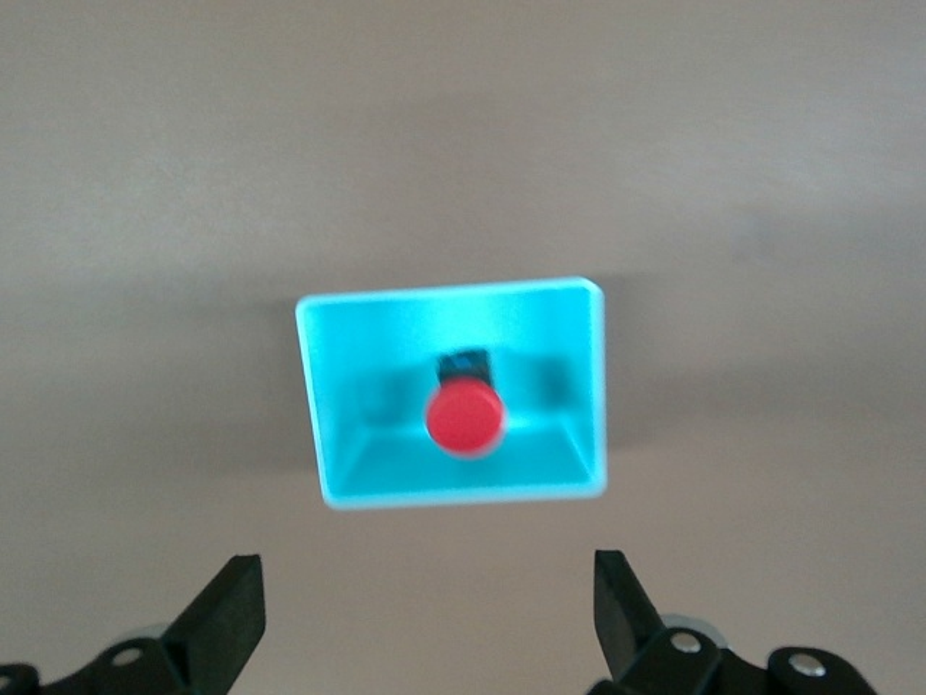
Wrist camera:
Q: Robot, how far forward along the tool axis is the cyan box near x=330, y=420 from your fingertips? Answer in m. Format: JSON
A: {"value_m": 0.134}
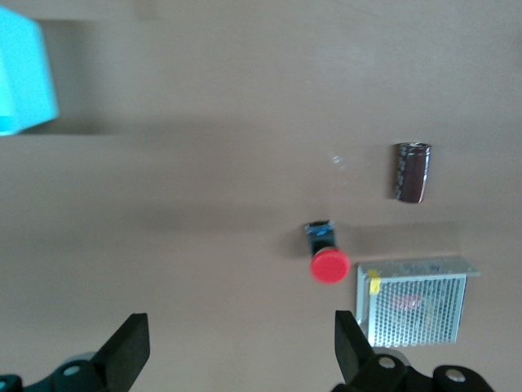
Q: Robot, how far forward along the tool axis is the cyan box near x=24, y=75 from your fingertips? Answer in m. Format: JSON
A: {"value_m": 0.136}
